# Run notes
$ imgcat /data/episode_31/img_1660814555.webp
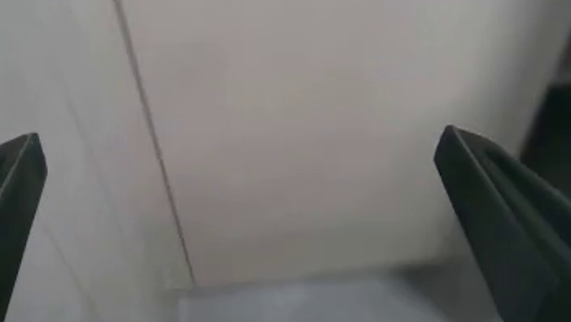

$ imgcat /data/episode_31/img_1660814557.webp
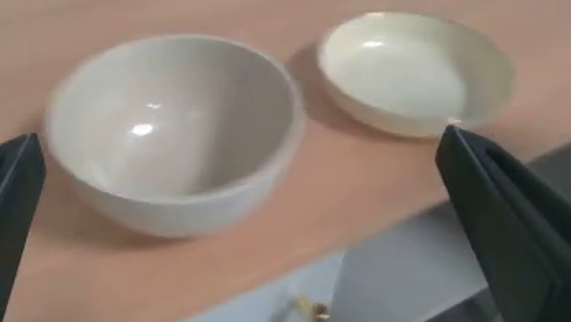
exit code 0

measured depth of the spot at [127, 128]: 34.1 cm
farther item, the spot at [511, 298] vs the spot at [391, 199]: The spot at [391, 199]
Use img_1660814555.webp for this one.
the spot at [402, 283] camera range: 87.0 cm
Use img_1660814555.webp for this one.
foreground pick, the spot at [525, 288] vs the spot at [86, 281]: The spot at [525, 288]
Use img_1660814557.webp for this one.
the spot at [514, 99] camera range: 44.1 cm
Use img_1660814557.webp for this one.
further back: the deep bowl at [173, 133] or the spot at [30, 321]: The deep bowl at [173, 133]
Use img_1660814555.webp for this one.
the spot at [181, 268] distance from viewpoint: 70.2 cm
